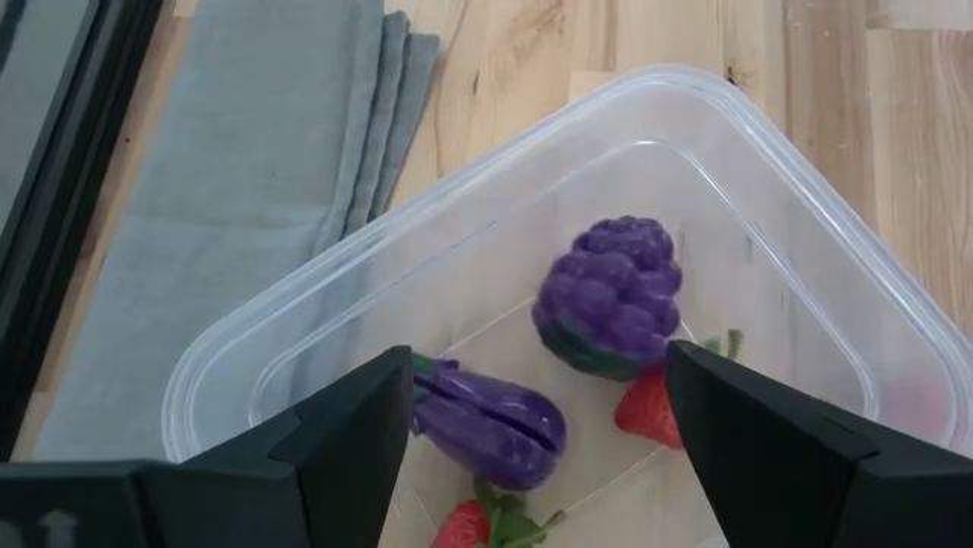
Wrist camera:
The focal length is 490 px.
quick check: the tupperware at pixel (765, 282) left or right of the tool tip Right.
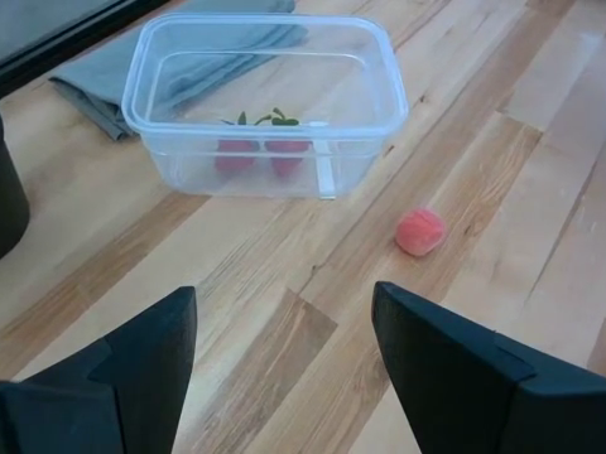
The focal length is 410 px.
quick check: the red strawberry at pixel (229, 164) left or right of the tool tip Left.
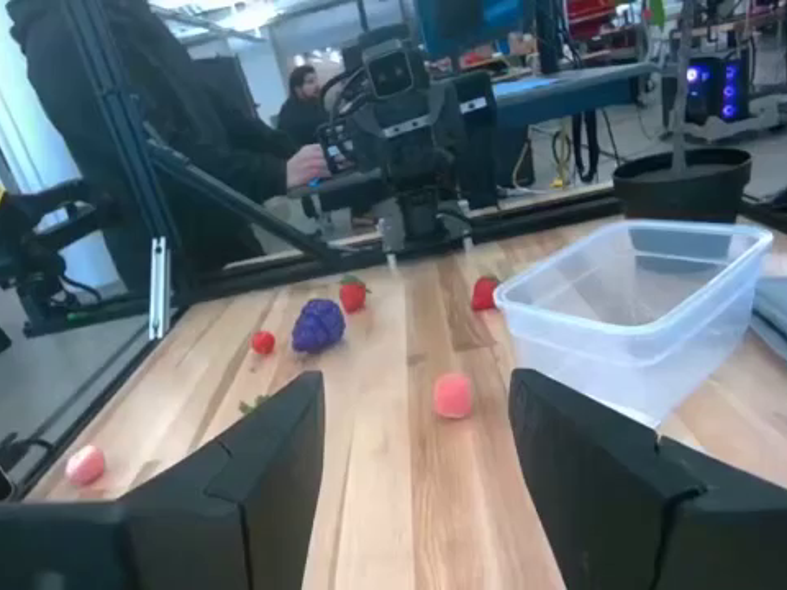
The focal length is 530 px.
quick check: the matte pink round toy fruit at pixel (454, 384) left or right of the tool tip Right.
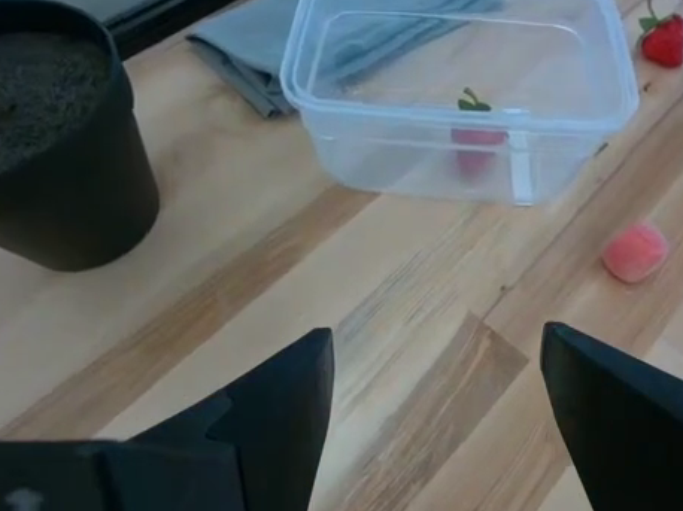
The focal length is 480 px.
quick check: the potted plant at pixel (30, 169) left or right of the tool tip Left.
